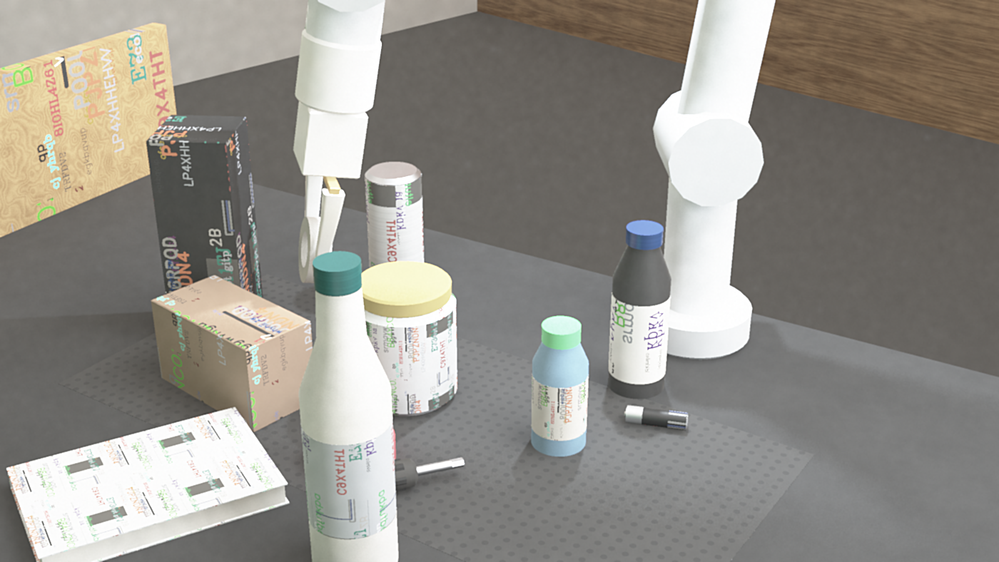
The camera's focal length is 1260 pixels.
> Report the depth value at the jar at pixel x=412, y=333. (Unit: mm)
1010 millimeters.
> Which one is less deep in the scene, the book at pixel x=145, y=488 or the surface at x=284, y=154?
The book at pixel x=145, y=488.
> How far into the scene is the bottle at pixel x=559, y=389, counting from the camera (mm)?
970 millimeters.
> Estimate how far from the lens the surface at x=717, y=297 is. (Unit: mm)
1134 millimeters.
